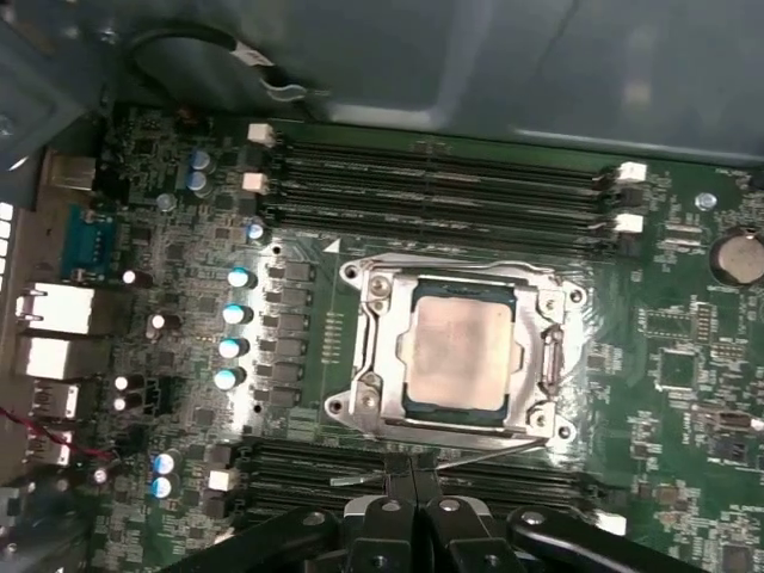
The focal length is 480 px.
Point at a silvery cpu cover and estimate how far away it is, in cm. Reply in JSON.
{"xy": [384, 340], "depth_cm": 19.0}
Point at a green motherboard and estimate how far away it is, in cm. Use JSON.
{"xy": [681, 359], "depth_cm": 19.5}
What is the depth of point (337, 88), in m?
0.184
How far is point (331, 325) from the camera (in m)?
0.196
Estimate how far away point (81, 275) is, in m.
0.194
